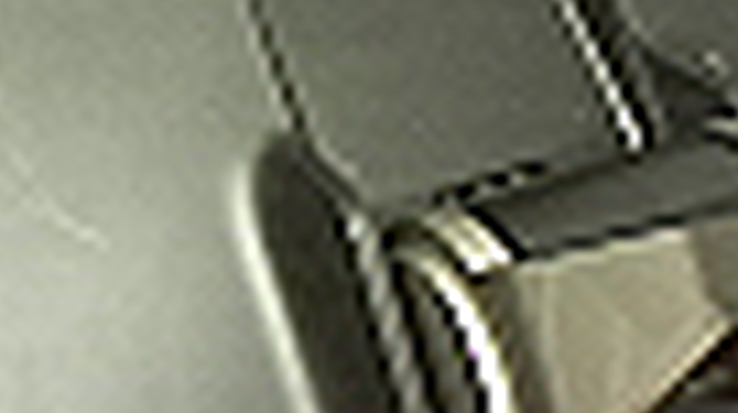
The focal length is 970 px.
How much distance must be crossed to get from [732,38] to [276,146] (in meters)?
0.258

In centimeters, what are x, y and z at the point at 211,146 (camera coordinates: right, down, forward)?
(-6.7, -2.5, 41.6)

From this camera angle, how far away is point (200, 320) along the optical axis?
1.292 feet

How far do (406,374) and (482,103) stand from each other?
0.567ft

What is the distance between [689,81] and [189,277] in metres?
0.271

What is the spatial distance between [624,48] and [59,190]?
29.0 centimetres

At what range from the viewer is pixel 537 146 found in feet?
1.626

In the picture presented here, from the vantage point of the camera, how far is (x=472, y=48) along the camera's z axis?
0.505m

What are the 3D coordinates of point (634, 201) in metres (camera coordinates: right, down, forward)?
(0.102, -0.002, 0.378)

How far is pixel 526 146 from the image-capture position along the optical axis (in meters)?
0.494

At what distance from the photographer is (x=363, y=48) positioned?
488 mm

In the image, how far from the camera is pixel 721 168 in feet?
1.296

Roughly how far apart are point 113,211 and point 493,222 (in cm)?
15.3

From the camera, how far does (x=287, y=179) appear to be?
0.407m

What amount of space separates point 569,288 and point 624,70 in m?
0.232

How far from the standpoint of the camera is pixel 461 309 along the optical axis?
0.347m

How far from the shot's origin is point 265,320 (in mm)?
402

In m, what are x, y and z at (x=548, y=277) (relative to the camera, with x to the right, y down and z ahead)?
(0.058, 0.023, 0.316)
